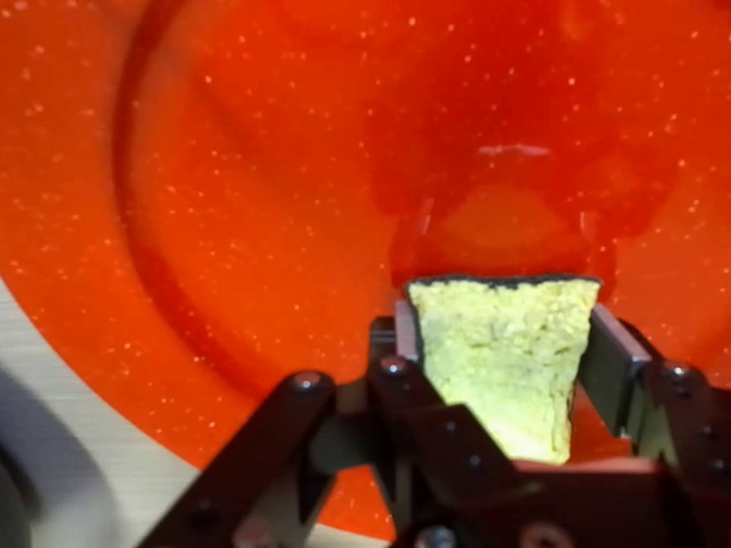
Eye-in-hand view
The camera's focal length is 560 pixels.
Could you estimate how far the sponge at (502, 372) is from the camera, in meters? 0.149 meters
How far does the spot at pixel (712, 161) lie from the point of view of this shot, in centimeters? 13.7 centimeters
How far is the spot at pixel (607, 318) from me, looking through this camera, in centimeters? 15.0 centimeters
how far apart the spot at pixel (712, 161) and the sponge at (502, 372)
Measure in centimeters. 7.6 centimeters
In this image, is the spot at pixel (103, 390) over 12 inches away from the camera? No
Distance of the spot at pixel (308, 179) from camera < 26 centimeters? Yes
